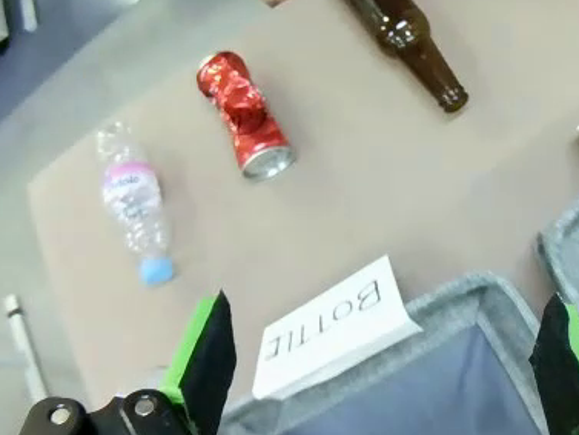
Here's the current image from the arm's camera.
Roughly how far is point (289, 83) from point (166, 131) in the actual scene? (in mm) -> 145 mm
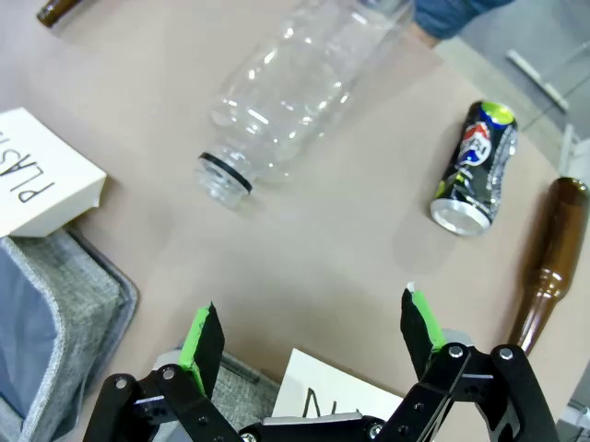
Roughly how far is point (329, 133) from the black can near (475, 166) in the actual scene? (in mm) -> 121 mm
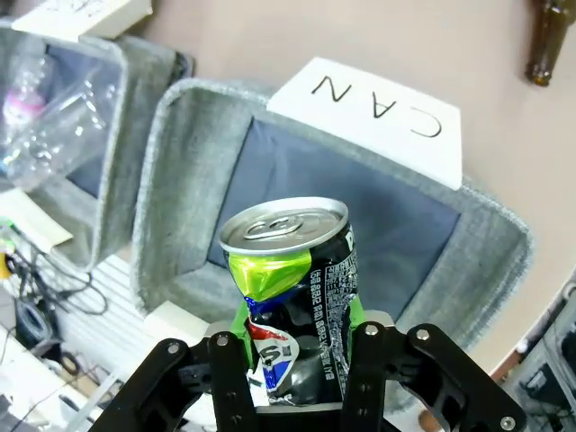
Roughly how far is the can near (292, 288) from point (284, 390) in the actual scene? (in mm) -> 42 mm
